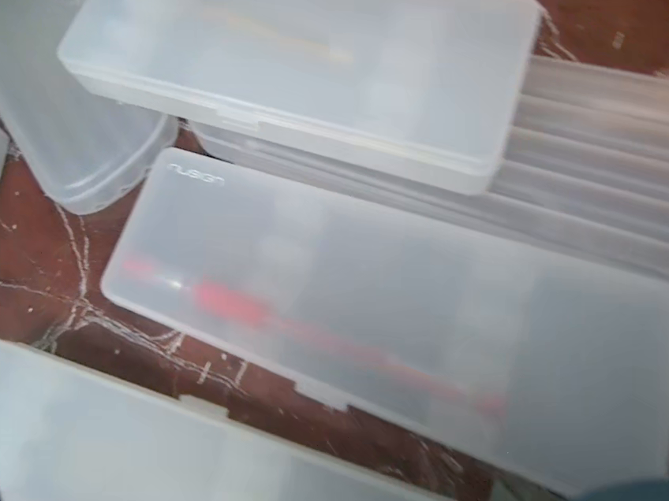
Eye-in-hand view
Input: Would you say point (x=469, y=436) or point (x=240, y=196) is farther from the camera? Format: JSON
Output: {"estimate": "point (x=240, y=196)"}
Input: Camera-to-point (x=413, y=179) range? (in centimetres) Format: JSON
Output: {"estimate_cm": 21.3}
Input: What's the as-the-crow-flies distance from point (x=469, y=436) to point (x=413, y=179)? (in centimetres) Format: JSON
Output: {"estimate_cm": 8.6}
Input: Say the depth of point (x=109, y=319). (in centimetres) Format: JSON
Output: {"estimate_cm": 23.0}
